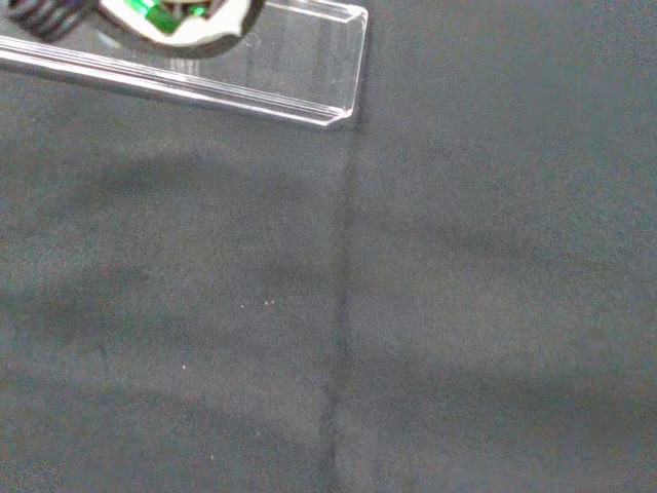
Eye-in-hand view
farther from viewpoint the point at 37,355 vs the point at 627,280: point at 627,280
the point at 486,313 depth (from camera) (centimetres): 27.1
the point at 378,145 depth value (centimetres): 32.1
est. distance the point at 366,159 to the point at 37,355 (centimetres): 17.2
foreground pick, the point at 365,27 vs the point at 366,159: point at 366,159
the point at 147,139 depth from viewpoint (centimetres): 29.7
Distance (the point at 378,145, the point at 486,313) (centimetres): 10.4
